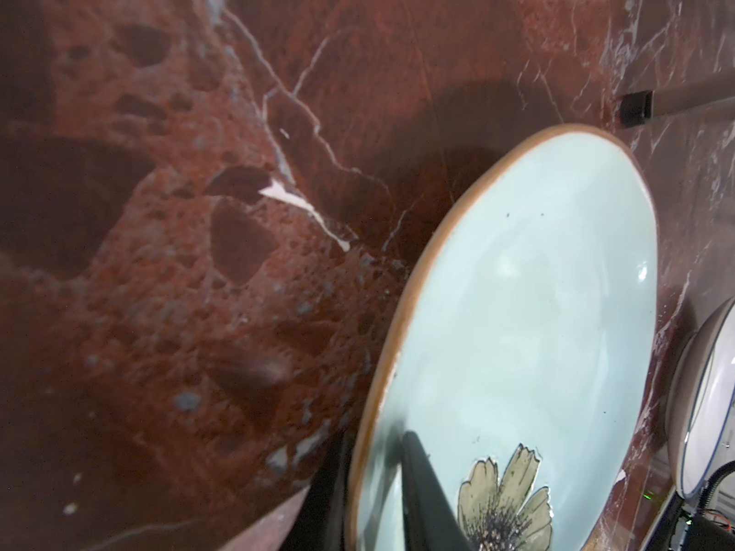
**Question:** From this vantage point, how far off is the surface at (150,82)? Report lengths in cm.
**Answer:** Approx. 6.2 cm

**Question:** From this vantage point, how far off is the surface at (561,259)? Report lengths in cm.
**Answer:** Approx. 12.9 cm

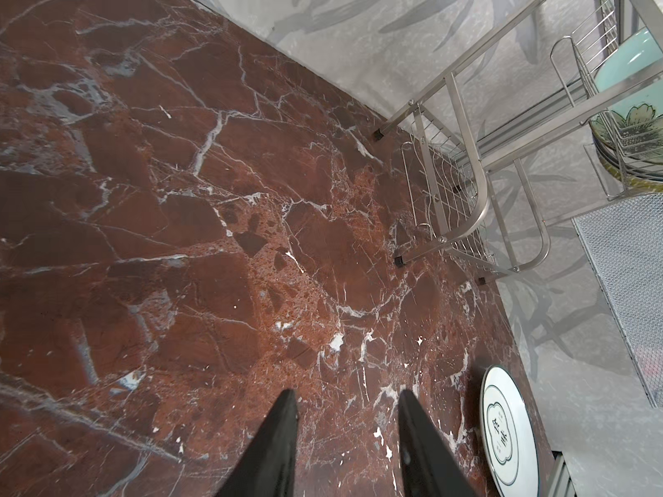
**Question:** From this vantage point, how far off is the surface at (249,22)? Report lengths in cm.
**Answer:** Approx. 38.8 cm

**Question:** From this vantage point, how far off is the surface at (96,340)? Report lengths in cm.
**Answer:** Approx. 18.2 cm

